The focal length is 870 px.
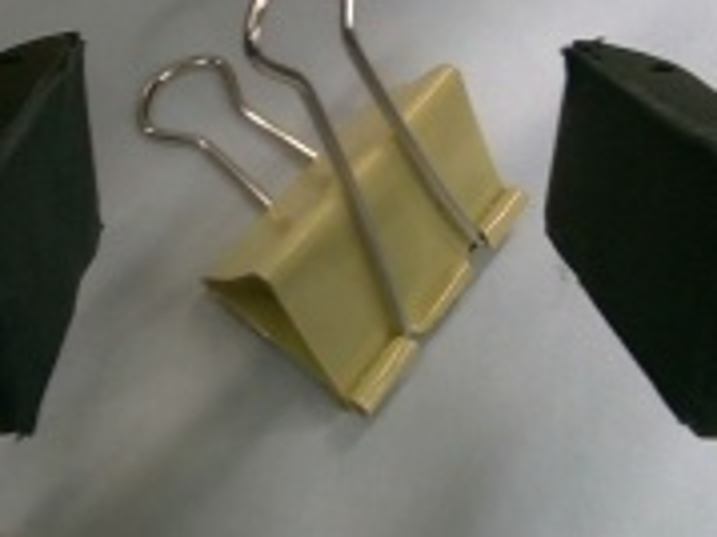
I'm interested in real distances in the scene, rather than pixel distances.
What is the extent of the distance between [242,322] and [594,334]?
0.05 metres

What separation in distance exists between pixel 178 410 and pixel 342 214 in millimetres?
34

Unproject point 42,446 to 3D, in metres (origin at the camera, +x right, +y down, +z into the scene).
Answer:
(-0.040, 0.023, 0.109)

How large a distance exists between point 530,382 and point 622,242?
3.4 cm

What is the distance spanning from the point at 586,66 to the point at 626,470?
0.06m

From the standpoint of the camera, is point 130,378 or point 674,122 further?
point 130,378

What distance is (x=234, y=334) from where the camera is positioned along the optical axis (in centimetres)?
12.0

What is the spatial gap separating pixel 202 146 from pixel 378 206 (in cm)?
3.2

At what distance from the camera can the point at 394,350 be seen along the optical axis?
0.391 feet

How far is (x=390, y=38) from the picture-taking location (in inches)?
5.69

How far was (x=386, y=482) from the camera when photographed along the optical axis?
0.12m

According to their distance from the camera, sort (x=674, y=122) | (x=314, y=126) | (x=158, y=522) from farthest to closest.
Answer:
(x=314, y=126), (x=158, y=522), (x=674, y=122)

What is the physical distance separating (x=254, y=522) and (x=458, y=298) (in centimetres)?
4.3

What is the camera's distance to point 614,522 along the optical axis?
124 millimetres

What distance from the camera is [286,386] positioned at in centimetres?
12.0

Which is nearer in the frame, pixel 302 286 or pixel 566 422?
pixel 302 286

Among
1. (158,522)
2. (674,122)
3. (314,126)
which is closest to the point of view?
(674,122)

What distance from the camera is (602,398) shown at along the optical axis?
130 mm

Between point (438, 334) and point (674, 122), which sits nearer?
point (674, 122)

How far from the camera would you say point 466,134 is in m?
0.12

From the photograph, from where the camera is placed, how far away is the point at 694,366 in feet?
0.29

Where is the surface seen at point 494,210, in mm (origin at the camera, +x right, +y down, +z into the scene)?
(20, -9, 129)

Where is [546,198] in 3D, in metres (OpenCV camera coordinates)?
(0.026, -0.010, 0.127)
